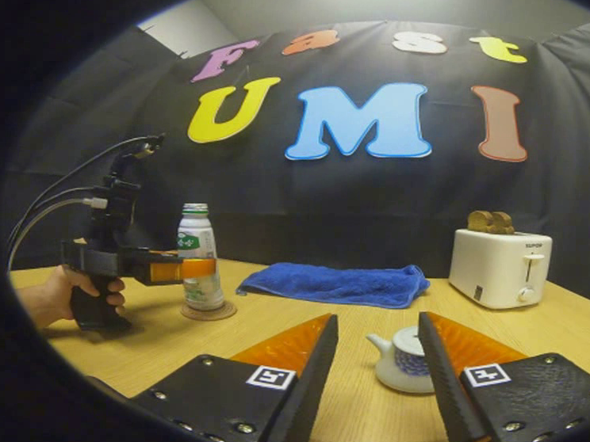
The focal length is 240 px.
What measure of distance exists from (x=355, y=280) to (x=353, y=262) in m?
0.124

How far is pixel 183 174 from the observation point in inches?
29.59

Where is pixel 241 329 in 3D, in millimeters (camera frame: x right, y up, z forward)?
(-84, -164, 292)

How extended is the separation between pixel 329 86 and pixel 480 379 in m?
0.701

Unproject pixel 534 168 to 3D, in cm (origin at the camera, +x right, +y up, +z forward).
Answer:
(58.8, 18.2, 35.6)

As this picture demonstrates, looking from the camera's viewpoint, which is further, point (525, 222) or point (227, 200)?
point (227, 200)

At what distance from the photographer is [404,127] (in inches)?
19.24

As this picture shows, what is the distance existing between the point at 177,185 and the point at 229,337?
2.180ft

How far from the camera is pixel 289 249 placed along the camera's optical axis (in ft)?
2.029

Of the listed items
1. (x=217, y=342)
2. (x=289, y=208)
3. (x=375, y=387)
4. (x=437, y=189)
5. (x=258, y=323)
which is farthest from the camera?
(x=289, y=208)

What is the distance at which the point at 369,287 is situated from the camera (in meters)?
0.415

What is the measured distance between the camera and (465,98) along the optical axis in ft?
1.386

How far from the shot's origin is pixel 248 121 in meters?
0.646

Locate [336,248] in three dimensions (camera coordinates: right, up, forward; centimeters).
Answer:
(9.9, -7.4, 56.8)

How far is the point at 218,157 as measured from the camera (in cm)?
69.9

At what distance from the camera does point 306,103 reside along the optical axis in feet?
1.886

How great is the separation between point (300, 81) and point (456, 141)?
0.470m

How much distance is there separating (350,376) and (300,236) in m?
0.438

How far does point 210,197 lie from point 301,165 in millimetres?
322

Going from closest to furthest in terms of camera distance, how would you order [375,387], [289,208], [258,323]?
[375,387] < [258,323] < [289,208]

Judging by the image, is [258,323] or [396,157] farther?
[396,157]

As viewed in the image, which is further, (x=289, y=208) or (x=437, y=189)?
(x=289, y=208)

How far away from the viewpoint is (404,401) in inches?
5.11
